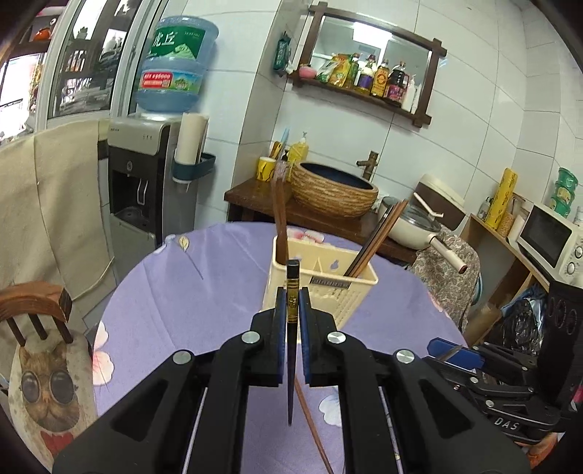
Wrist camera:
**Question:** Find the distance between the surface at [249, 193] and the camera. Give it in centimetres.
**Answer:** 88.3 cm

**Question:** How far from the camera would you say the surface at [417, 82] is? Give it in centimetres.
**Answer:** 85.3 cm

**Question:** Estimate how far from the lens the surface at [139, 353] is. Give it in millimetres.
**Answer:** 234 mm

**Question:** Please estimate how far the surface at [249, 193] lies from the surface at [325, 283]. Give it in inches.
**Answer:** 27.0 in

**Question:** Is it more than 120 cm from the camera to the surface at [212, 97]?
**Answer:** No

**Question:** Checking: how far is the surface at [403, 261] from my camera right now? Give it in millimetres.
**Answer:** 816 mm

